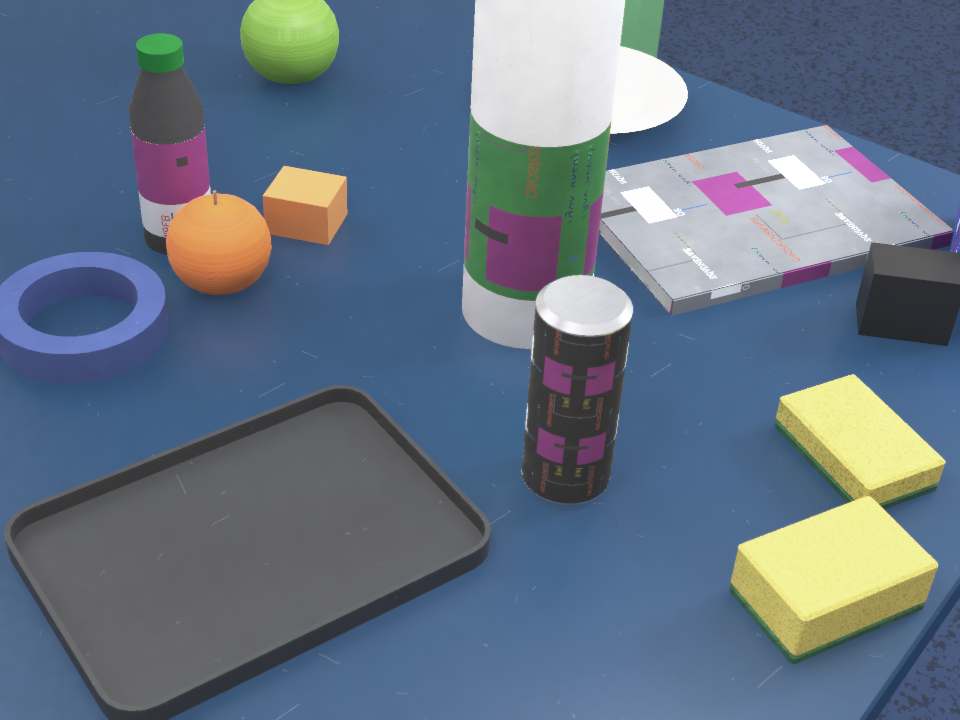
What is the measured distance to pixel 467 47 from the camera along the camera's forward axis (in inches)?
51.25

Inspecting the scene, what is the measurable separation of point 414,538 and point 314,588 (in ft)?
0.218

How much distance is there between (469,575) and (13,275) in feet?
1.264

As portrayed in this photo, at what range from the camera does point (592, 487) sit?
2.785 feet

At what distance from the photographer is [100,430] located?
2.923ft

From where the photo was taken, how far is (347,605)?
2.582 feet

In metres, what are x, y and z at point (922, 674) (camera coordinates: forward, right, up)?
(1.538, 0.467, -0.332)

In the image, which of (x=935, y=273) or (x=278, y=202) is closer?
(x=935, y=273)

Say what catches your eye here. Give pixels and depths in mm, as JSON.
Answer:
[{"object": "sponge", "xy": [831, 578], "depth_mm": 771}, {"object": "can", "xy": [575, 388], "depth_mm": 797}]

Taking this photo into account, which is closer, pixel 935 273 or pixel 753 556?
pixel 753 556

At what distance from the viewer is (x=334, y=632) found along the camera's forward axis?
771 millimetres

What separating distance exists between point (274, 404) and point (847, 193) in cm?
48.0

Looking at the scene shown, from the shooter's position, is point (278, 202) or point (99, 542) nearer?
point (99, 542)

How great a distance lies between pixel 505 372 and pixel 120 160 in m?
0.382

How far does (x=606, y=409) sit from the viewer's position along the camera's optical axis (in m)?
0.813

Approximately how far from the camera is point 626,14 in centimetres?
238.9

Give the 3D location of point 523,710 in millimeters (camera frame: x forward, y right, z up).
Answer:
(742, 22, -178)

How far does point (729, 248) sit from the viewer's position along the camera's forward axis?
3.441ft
